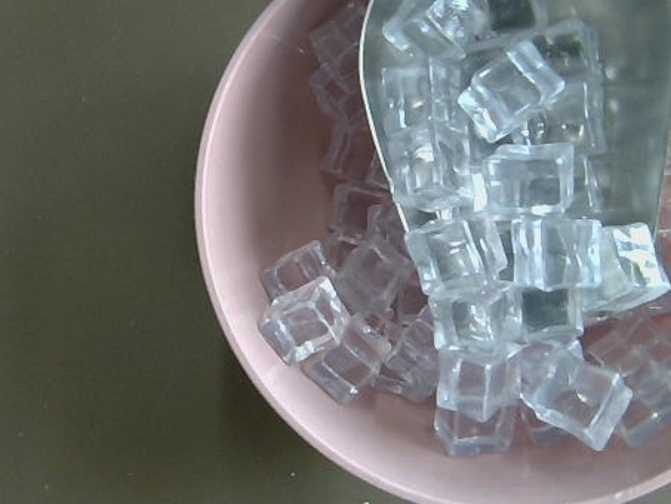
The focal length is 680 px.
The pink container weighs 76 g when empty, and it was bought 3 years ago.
**Of the pink bowl at (x=236, y=186) and the point at (x=234, y=359), which lies nearer to the camera?**
The pink bowl at (x=236, y=186).

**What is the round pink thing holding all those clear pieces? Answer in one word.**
Bowl

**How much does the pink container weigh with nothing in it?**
It weighs 76 g when empty.

**How far is the scoop at (x=639, y=68) from me, looking through this camera? Report lengths in centimeters.**
About 23 centimetres.

**distance from camera to the point at (x=397, y=261)? Report lengths in centimeters.**
About 26 centimetres.

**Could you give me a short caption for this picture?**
A scoop gathers clear, ice-like cubes from a pink bowl.

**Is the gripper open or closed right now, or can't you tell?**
Can't tell; no gripper visible

